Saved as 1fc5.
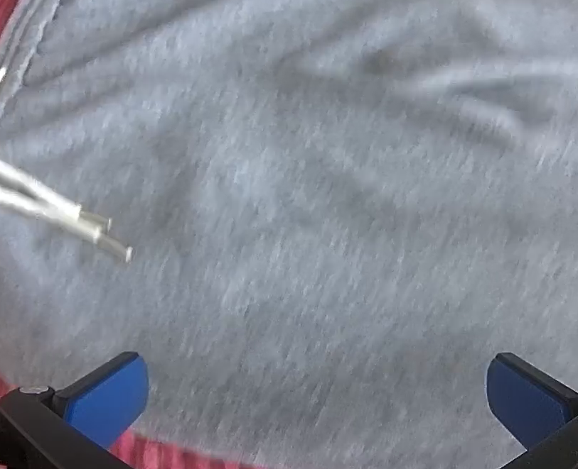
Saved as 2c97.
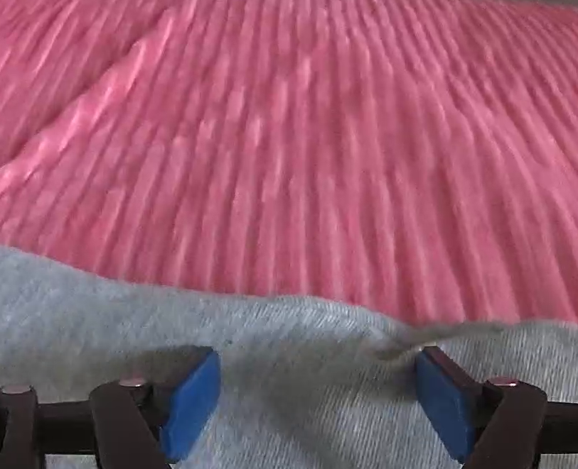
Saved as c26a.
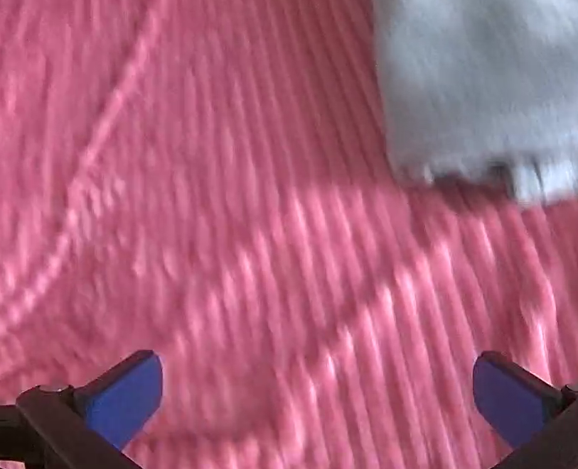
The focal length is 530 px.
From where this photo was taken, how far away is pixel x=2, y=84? Approximately 51.4 centimeters.
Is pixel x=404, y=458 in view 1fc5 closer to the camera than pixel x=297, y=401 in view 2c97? No.
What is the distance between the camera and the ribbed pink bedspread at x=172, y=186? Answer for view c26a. Approximately 37.8 centimeters.
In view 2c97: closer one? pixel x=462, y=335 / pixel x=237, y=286 Pixel x=462, y=335.
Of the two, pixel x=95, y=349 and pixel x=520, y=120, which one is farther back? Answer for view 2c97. Pixel x=520, y=120.
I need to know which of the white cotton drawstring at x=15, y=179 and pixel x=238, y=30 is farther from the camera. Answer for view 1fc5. Pixel x=238, y=30.
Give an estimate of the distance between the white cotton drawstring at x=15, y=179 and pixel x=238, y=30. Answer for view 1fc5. Approximately 16.8 centimeters.
